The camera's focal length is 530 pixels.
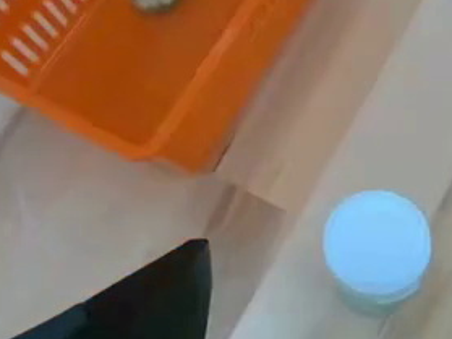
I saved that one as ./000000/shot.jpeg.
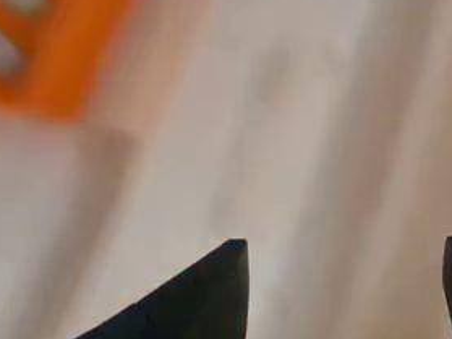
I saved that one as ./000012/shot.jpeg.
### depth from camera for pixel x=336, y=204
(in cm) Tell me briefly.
Close to 25.7 centimetres.

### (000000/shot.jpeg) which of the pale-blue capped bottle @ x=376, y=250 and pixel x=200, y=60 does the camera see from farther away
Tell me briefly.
Pixel x=200, y=60 lies farther out.

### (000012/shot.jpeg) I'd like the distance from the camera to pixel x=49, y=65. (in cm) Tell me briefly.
Maybe 25.3 centimetres.

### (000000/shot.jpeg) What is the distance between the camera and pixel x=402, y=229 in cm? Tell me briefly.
Around 12.0 centimetres.

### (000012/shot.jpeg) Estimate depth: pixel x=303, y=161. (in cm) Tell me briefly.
The camera is 26.7 centimetres from pixel x=303, y=161.

